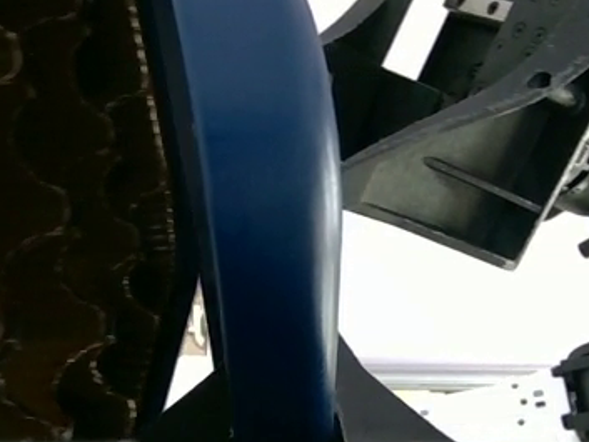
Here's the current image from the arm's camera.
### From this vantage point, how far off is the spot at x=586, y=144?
225mm

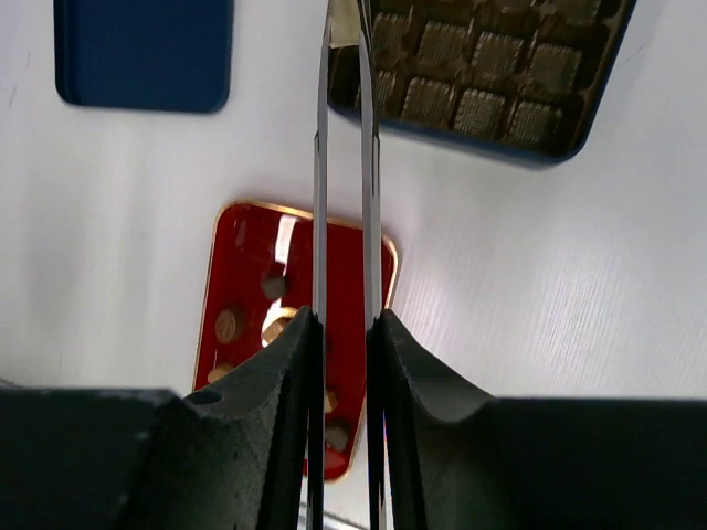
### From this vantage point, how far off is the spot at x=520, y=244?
339mm

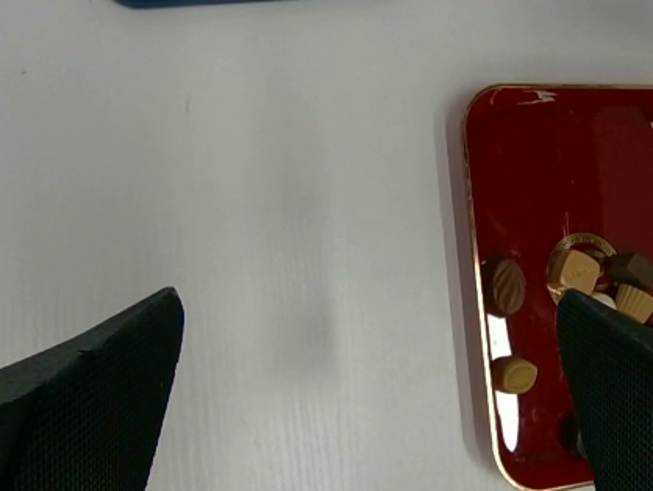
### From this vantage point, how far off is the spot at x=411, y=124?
365mm

